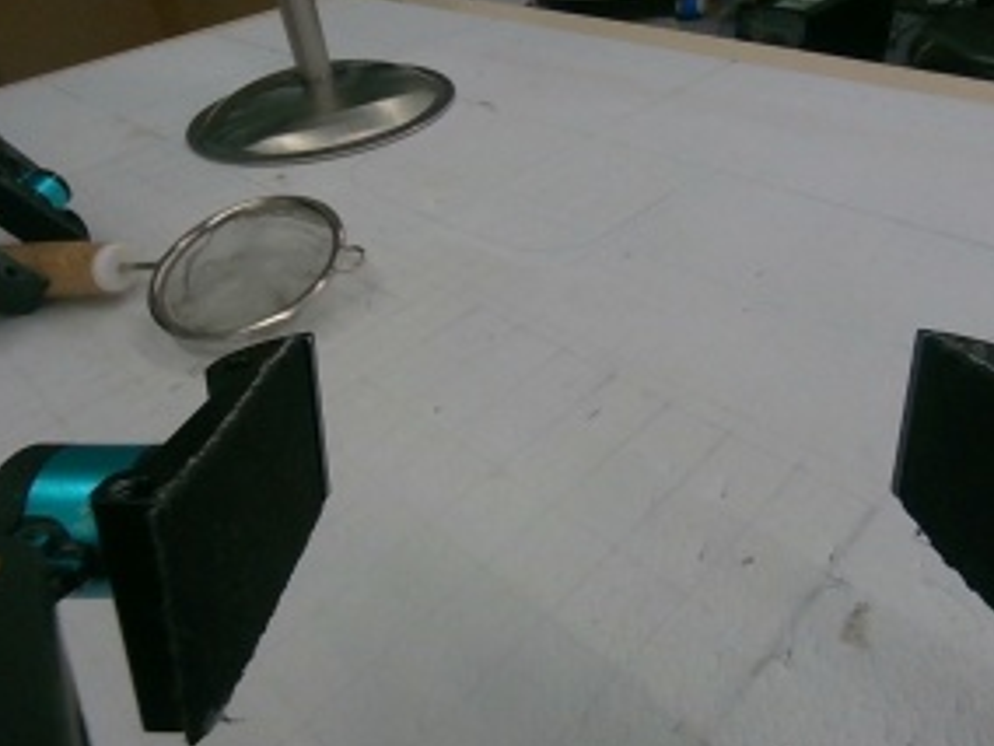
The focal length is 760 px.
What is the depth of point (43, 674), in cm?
4.5
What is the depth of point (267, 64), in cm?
51.5
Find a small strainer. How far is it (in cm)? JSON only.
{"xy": [250, 264], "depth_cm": 28.6}
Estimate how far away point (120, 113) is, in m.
0.46
